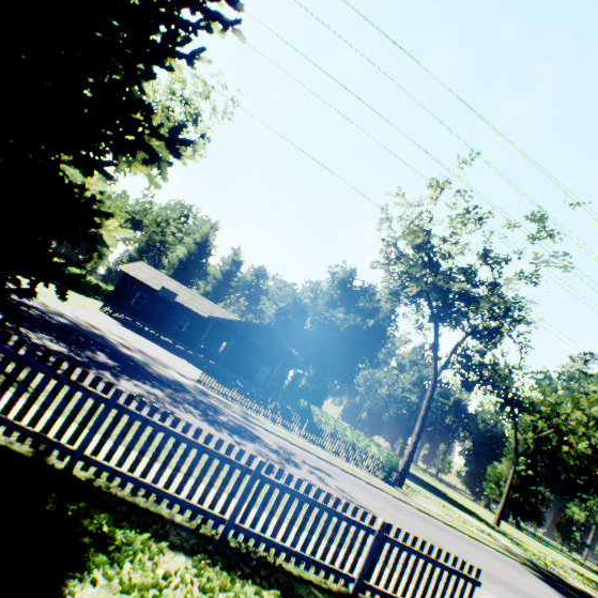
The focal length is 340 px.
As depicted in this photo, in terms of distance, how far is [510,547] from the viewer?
2649cm

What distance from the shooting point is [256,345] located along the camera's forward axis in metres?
35.6

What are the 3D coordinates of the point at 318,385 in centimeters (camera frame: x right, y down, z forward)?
(348, 1535, 6043)

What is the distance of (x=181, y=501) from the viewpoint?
5299mm

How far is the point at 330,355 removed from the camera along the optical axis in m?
52.8

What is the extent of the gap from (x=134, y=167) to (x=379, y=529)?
767 centimetres

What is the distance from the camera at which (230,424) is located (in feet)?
47.2

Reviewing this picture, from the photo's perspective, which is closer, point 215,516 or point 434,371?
point 215,516

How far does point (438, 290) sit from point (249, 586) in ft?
80.0

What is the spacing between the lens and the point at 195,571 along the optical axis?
4254 millimetres

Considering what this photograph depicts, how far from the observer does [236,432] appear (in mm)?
13441

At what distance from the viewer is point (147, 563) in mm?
4037

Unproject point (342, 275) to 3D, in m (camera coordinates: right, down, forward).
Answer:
(6.72, -3.50, 51.72)

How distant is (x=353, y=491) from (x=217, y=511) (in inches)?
408

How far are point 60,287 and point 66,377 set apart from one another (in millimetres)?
1677

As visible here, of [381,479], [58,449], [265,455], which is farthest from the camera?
[381,479]

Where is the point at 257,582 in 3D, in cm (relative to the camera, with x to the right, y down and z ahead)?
(-56, 389, 473)

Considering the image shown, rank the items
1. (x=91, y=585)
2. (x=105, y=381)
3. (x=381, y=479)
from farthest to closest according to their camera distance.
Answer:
1. (x=381, y=479)
2. (x=105, y=381)
3. (x=91, y=585)

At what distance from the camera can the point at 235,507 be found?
545cm

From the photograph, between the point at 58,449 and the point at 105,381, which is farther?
the point at 105,381

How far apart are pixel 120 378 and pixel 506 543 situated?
32016mm

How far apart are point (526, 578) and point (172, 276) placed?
64202 mm

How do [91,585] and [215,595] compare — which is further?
[215,595]
